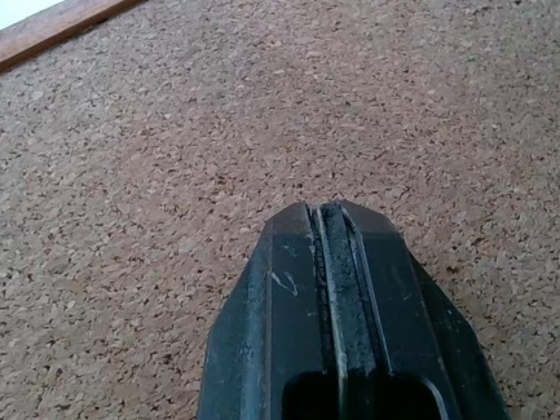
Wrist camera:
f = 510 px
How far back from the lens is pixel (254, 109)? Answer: 5.4 inches
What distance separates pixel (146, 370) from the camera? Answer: 3.7 inches
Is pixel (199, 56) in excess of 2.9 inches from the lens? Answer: yes
